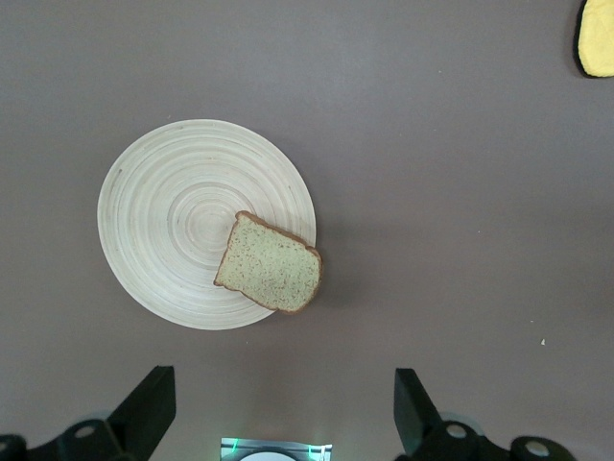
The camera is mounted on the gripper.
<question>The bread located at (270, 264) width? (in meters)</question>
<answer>0.139</answer>
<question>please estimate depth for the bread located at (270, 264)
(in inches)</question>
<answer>20.2</answer>
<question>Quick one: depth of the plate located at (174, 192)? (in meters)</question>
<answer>0.521</answer>
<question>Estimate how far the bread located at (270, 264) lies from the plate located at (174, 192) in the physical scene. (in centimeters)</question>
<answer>16.9</answer>
